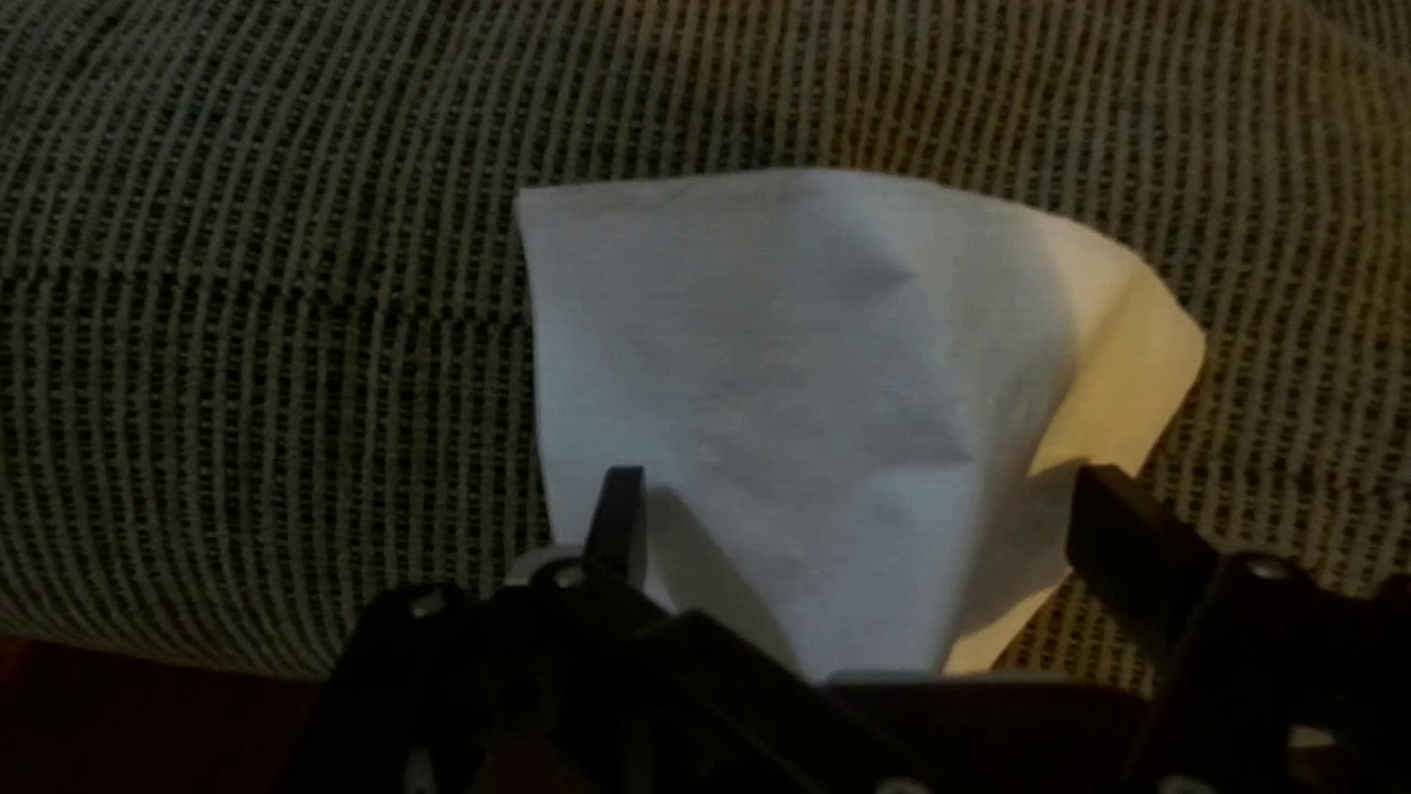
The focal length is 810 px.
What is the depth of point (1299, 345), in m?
0.169
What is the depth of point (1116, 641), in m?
0.183
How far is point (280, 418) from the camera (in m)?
0.169
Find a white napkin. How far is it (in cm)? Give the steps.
Position in the image: (860, 345)
Opposite edges: (538, 438), (1177, 404)
Size in the image = √((1177 - 538)² + (438 - 404)²) = 640 px
Physical size ≈ 13.3 cm
Distance from the camera = focal length · physical size / size in the image = 810 · 13.3 / 640 = 16.8 cm
